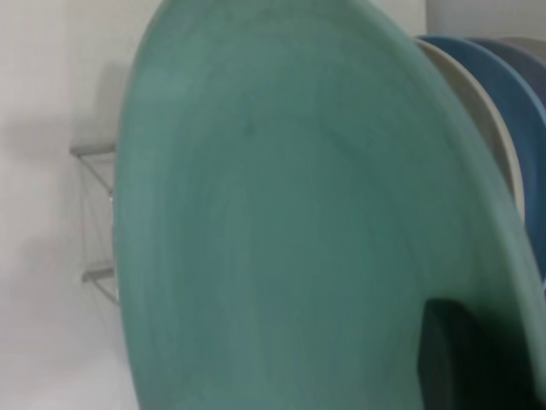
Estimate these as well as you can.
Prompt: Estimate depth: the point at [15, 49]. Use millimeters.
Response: 321

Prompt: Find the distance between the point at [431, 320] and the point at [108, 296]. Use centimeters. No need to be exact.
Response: 29

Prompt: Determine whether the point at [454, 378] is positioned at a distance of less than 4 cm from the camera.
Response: no

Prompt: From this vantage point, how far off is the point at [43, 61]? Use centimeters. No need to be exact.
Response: 33

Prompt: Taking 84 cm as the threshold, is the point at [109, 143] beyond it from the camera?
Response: no

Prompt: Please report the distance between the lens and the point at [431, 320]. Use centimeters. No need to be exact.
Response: 12

